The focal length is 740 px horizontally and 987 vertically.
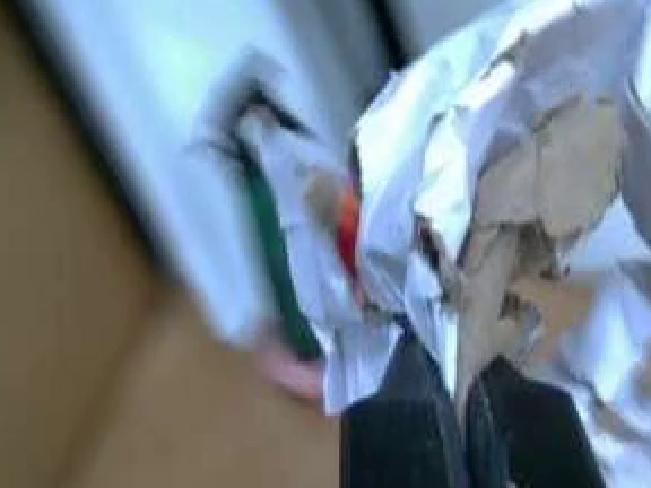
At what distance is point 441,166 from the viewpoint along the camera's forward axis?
0.124 meters

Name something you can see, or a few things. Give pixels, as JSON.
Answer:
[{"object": "crumpled white paper wad", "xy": [600, 157]}]

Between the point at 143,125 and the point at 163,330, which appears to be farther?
the point at 163,330

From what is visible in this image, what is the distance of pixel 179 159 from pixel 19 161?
18.9 cm

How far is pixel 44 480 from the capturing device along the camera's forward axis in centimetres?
79.8

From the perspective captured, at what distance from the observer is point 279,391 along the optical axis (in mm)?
766

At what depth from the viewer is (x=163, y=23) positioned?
2.341ft

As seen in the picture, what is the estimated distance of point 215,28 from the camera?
72.8 centimetres

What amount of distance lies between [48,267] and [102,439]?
161mm

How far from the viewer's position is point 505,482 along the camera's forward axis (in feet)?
0.335

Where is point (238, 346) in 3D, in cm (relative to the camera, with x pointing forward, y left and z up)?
(84.0, 9.9, -9.0)

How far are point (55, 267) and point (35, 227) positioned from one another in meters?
0.039

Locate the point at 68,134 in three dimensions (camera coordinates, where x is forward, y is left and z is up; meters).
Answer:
(0.864, 0.291, 0.091)

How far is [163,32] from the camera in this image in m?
0.716

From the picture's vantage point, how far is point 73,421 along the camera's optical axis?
2.742ft
